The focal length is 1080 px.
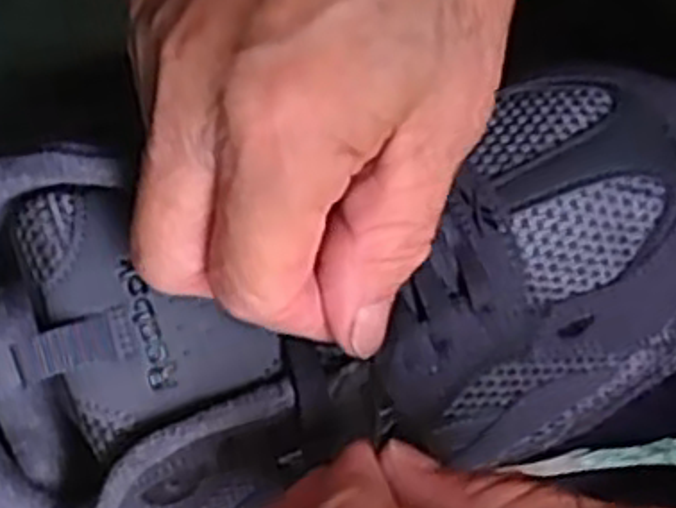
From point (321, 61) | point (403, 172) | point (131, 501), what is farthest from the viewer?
point (131, 501)

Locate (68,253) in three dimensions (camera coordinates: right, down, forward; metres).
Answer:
(-0.068, 0.000, 0.273)

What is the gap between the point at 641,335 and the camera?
1.057 ft

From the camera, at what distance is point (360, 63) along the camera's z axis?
0.212m

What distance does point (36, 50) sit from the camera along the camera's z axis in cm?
89.1

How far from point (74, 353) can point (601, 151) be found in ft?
0.499

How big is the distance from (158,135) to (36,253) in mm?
62

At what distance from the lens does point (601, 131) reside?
0.999ft

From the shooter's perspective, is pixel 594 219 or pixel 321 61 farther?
pixel 594 219

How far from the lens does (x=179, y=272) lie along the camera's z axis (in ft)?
0.811

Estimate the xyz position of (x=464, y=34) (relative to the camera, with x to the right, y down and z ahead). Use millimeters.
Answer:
(26, -45, 225)

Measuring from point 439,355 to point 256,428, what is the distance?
0.177 feet

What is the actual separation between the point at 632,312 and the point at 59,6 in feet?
2.369

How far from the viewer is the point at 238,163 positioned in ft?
0.708

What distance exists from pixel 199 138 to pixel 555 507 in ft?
0.343

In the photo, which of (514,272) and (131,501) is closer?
(131,501)

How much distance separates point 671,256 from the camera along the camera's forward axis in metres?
0.310

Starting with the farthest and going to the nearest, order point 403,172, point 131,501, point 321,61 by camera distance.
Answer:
point 131,501, point 403,172, point 321,61

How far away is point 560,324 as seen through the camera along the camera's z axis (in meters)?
0.306

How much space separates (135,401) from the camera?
0.889ft

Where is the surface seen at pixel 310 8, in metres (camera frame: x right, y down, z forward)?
(-0.005, -0.048, 0.211)

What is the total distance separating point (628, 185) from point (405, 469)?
0.114 metres
